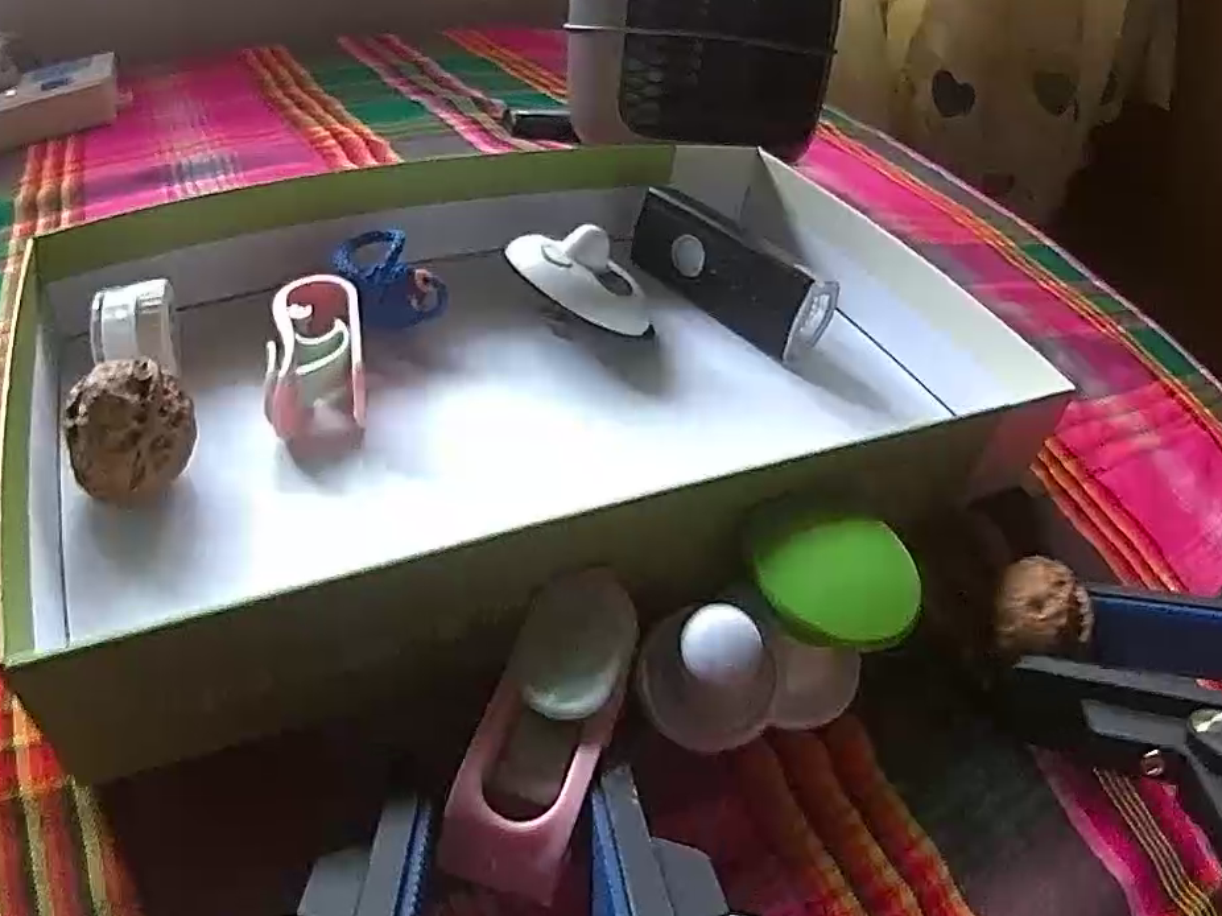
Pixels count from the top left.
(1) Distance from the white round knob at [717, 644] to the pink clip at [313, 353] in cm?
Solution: 11.8
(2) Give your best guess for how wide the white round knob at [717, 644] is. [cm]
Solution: 1.4
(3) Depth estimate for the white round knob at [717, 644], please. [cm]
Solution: 12.0
